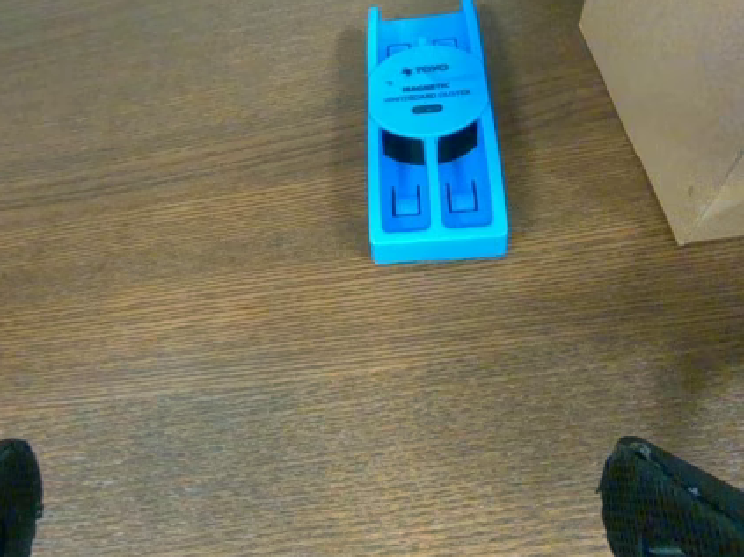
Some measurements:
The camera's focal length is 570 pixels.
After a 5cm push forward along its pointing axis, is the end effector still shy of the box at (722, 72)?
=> Yep
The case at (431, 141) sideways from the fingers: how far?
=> Right by 4.3cm
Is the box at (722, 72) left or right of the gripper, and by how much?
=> Right by 12.3cm
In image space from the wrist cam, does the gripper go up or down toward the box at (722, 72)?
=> Up
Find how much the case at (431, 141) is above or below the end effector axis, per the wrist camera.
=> Up by 1.6cm
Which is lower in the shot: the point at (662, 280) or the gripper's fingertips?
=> The gripper's fingertips
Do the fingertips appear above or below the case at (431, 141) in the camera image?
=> Below
